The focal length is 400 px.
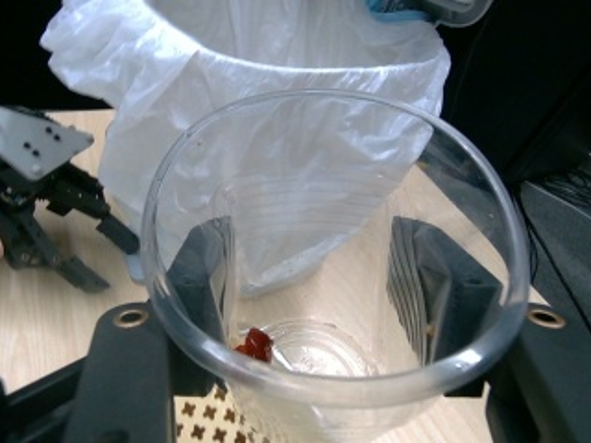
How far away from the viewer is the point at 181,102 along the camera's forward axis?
0.688ft

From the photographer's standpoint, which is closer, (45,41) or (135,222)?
(45,41)

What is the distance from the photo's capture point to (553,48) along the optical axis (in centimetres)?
138.1

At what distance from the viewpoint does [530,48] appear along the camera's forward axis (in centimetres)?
142.1

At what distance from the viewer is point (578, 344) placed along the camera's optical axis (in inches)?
2.65

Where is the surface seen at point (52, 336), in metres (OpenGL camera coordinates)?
(-0.196, -0.093, -0.314)

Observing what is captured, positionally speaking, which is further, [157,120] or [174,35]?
[157,120]

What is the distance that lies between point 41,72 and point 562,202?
2.12 metres

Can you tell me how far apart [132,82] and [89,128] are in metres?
0.34

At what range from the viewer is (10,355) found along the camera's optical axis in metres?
0.30

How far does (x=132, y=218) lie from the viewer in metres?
0.30

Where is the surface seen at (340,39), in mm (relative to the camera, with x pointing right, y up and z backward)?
(39, 157, -347)

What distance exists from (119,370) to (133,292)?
324 mm

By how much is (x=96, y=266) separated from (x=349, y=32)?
12.03 inches

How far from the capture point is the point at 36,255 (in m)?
0.30

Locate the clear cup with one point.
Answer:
(333, 268)

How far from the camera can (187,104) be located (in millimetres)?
211

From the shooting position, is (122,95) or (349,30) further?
(349,30)
